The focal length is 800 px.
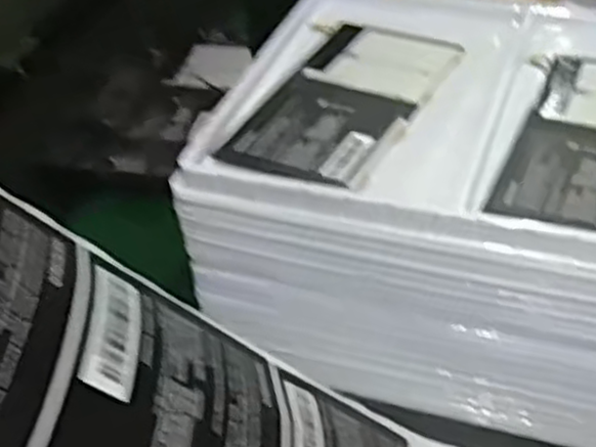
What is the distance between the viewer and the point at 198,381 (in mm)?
244

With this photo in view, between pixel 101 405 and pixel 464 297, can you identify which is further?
pixel 464 297

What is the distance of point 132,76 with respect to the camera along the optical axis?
79.5 centimetres

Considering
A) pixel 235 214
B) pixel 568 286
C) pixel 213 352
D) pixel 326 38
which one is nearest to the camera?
pixel 213 352

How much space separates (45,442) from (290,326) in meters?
0.302

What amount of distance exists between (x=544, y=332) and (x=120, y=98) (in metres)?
0.487

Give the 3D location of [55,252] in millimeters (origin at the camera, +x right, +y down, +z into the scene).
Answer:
(-68, 8, 232)

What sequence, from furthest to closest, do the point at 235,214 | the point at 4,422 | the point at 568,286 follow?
the point at 235,214 → the point at 568,286 → the point at 4,422

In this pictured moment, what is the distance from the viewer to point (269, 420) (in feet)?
0.856

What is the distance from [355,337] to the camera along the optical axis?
1.595 feet

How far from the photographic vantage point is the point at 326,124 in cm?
48.5

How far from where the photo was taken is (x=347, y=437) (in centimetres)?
29.3

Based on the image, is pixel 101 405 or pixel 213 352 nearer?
pixel 101 405

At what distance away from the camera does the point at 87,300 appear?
0.229 m

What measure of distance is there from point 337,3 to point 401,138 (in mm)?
168

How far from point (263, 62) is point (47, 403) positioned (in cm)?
37.7

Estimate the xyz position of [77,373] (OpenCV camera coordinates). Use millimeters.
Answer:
(-58, 40, 213)

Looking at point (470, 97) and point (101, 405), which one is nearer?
point (101, 405)

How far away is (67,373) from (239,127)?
0.961 feet

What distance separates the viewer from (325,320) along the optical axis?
0.482 m

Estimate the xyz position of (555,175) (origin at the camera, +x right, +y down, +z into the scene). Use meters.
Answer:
(0.140, -0.026, 0.430)

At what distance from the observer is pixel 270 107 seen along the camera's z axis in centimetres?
50.2
